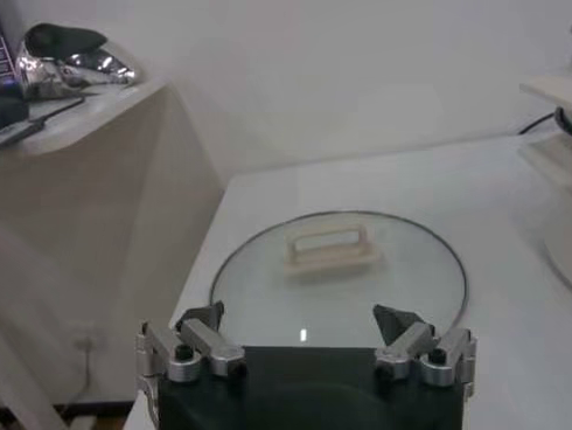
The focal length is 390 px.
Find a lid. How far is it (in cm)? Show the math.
Location: (334, 263)
Endpoints: (216, 279), (466, 279)
Span in the image = 466 - 216 = 250 px
Real span: about 28.3 cm
Depth = focal length * real span / span in the image = 390 * 28.3 / 250 = 44.1 cm
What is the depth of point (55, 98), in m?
0.62
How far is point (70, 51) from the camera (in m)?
0.60
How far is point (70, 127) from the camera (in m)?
0.42
